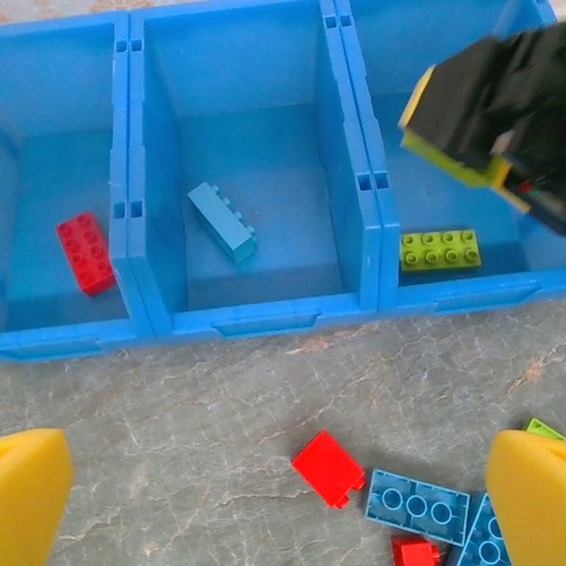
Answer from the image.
In the image, the sideways direction away from the light blue brick at (486, 548) for the gripper is left.
In the image, the sideways direction away from the light blue lego at (429, 510) for the gripper is left.
